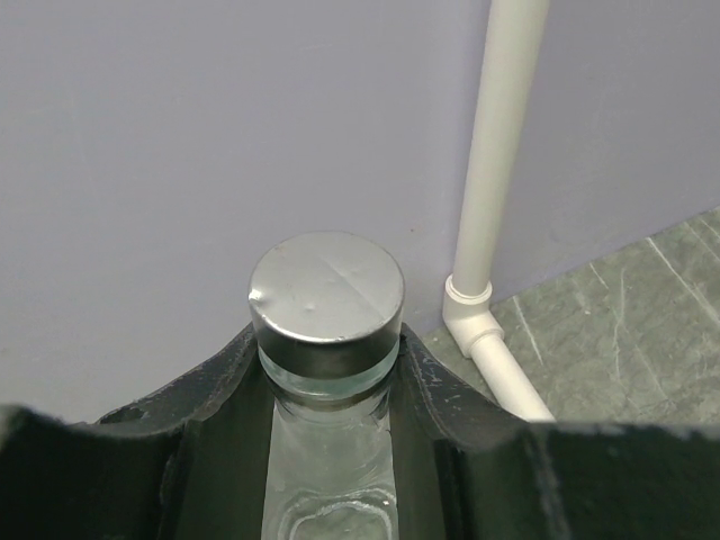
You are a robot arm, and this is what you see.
Side to side, the width of the silver cap at (327, 284) is about 3.1 centimetres.
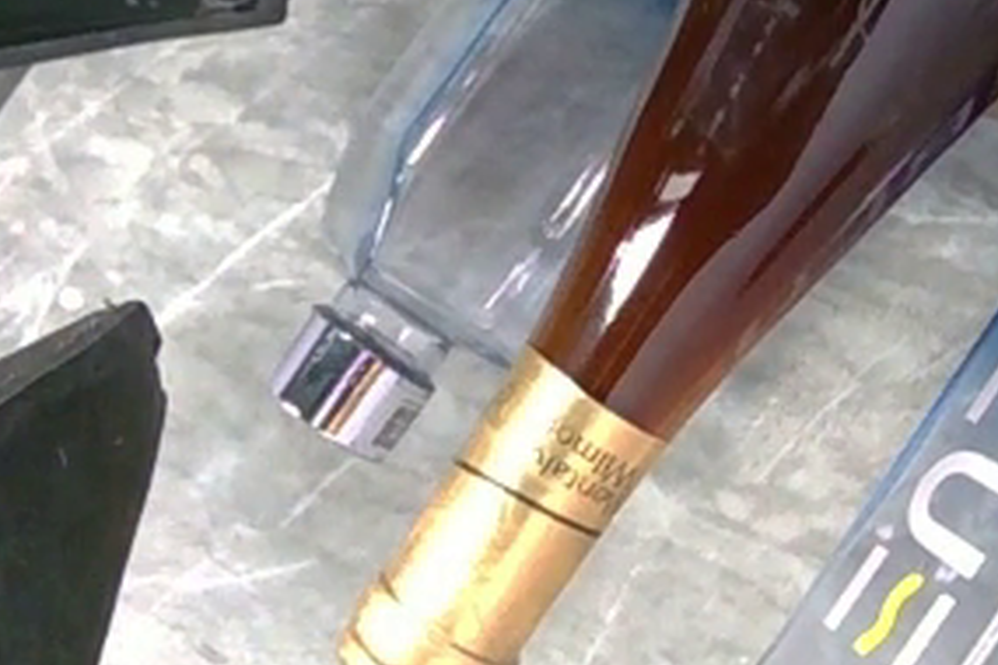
Side to side, the width of the chrome bottle cap at (344, 379) is about 3.1 centimetres.
